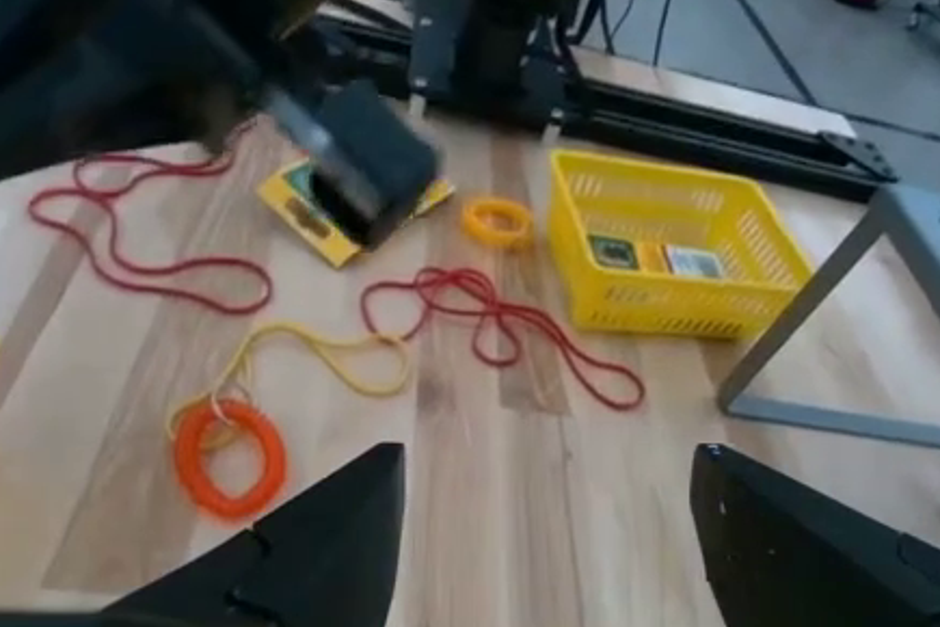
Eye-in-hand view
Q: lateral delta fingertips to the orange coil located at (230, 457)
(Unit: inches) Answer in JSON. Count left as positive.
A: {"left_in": 4.8}
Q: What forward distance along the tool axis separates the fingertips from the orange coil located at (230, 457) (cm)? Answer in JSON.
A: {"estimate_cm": 17.4}
